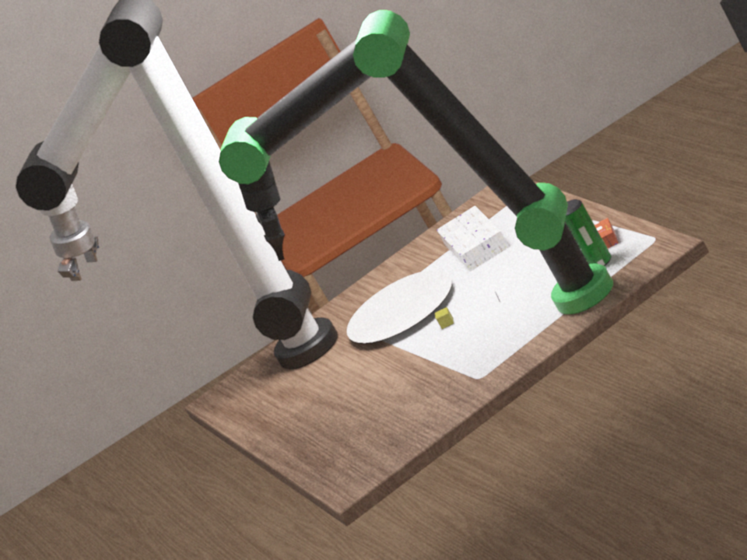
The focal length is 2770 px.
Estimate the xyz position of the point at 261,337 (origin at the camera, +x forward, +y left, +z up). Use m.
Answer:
(7.714, 0.313, -0.162)

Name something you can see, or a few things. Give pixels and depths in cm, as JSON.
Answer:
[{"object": "box", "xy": [472, 238], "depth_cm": 549.4}, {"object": "plate", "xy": [398, 306], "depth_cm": 549.3}]

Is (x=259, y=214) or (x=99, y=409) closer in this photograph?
(x=259, y=214)

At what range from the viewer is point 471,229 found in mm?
5534

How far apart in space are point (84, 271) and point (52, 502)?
2.086 ft

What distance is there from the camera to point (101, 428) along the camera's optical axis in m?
7.660

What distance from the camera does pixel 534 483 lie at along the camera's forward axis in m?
6.308

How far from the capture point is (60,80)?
7.351 meters

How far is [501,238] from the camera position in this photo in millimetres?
5465

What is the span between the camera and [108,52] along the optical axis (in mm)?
5210

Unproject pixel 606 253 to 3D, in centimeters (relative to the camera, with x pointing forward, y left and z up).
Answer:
(518.5, -43.6, 4.9)

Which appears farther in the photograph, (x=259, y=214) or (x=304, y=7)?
(x=304, y=7)

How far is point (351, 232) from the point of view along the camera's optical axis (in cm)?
683.5

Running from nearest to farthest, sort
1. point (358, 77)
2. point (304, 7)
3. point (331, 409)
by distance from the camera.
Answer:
point (358, 77) < point (331, 409) < point (304, 7)

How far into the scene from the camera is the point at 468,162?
4.991 meters

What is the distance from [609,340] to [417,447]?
1839 millimetres

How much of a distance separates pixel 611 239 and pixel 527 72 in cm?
252.2

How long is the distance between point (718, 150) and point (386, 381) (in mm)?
2317
